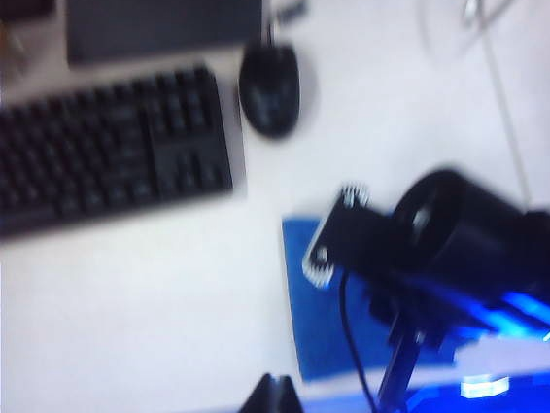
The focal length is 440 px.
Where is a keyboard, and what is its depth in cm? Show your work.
Location: (134, 144)
Opposite edges: (93, 88), (118, 211)
Apparent span = sqrt((118 - 93)**2 + (211 - 88)**2) = 126 px
Actual span ~ 12.9 cm
Distance from the camera = focal length * actual span / apparent span = 440 * 12.9 / 126 = 45.0 cm
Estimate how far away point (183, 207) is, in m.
0.456
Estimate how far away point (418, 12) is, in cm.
48.0
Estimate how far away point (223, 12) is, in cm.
49.5
